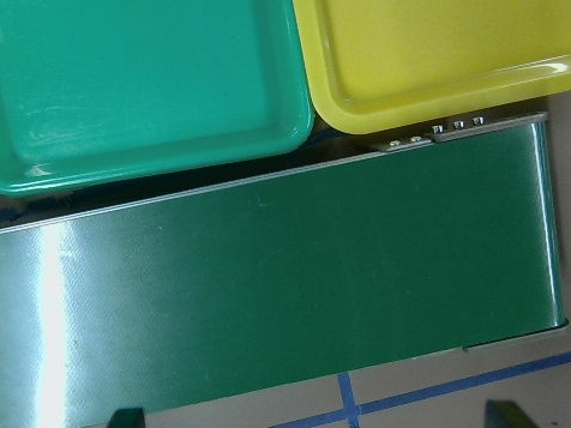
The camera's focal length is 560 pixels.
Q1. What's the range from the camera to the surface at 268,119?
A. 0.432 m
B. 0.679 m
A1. A

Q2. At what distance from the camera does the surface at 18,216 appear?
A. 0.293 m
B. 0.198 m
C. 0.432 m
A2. C

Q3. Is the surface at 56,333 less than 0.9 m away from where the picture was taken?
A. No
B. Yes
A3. B

